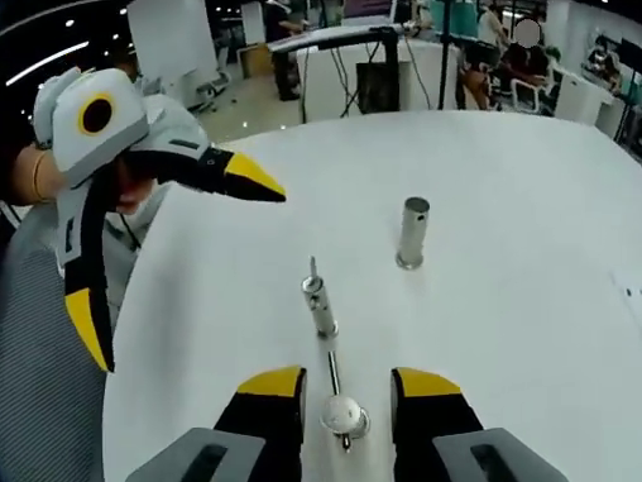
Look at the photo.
Operator: Of the thin cotter pin at (334, 370) and the surface at (349, 205), which one is farther from the camera?
a. the surface at (349, 205)
b. the thin cotter pin at (334, 370)
Robot: a
Operator: What's the camera depth reading for the surface at (244, 268)?
a. 0.13 m
b. 0.26 m
Robot: b
Operator: Let me check the distance from the thin cotter pin at (334, 370) to the surface at (298, 280).
a. 0.18 m
b. 0.36 m
c. 0.09 m
Robot: c
Operator: which of the surface at (298, 280) and the surface at (362, 346) does the camera see from farther away
a. the surface at (298, 280)
b. the surface at (362, 346)
Robot: a
Operator: Is the surface at (502, 173) less than 0.76 m away from where the picture was taken?
a. Yes
b. No
Robot: a
Operator: Can you measure the surface at (349, 205) to the surface at (264, 281)?
a. 0.07 m
b. 0.04 m
c. 0.13 m
d. 0.02 m
Robot: c
Operator: What distance separates the surface at (264, 281) from the camera?
a. 0.24 m
b. 0.39 m
c. 0.15 m
Robot: a
